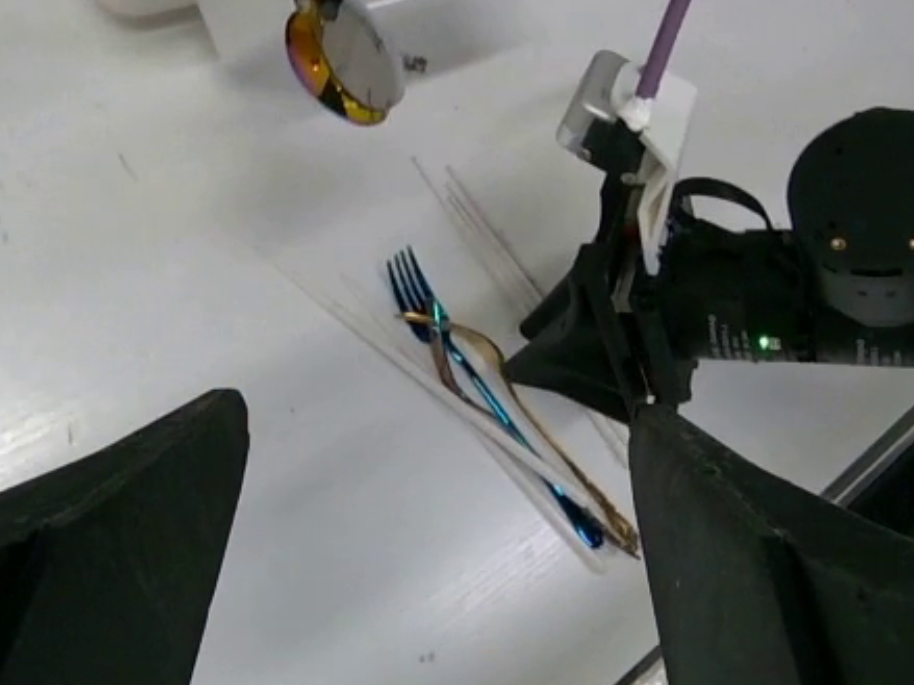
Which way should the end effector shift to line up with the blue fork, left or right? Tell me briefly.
My answer: left.

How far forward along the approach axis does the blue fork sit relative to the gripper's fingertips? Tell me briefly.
22.3 centimeters along the approach axis.

